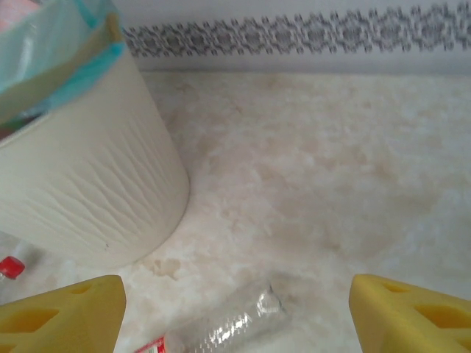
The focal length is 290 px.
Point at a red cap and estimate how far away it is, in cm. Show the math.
Pixel: (12, 268)
Opposite edges: (3, 260), (18, 275)
Size in the image = √((18 − 3)² + (275 − 260)²) = 21 px
True size ≈ 2.9 cm
Depth = focal length × true size ÷ size in the image = 290 × 2.9 ÷ 21 = 40.0 cm
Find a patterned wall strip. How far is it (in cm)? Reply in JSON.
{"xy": [437, 26], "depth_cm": 44.4}
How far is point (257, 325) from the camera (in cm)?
32.2
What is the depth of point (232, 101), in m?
0.562
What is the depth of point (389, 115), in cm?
45.6
